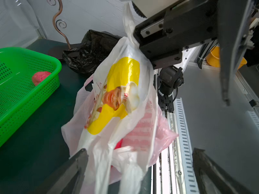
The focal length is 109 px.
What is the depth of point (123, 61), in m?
0.131
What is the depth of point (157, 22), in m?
0.124
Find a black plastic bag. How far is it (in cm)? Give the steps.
Location: (90, 48)
Opposite edges: (72, 69), (104, 31)
Span in pixels = sqrt((104 - 72)^2 + (69 - 31)^2) = 50 px
Real span ≈ 20.3 cm
Depth = focal length * real span / span in pixels = 109 * 20.3 / 50 = 44.3 cm
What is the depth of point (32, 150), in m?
0.318
